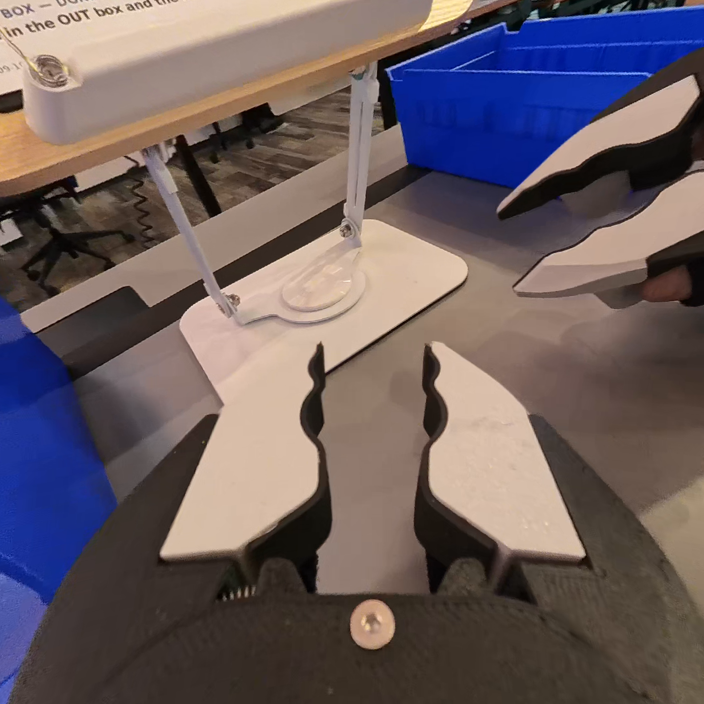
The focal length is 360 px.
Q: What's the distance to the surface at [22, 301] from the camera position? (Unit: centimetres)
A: Its depth is about 239.6cm.
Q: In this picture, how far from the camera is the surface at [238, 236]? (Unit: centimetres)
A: 45.0cm.
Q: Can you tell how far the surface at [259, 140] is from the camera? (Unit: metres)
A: I'd say 3.958m.
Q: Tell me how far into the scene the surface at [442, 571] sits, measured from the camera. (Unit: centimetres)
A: 15.2cm, roughly.
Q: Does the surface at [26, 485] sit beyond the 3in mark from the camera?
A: Yes.
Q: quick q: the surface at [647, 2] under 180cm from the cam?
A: No.
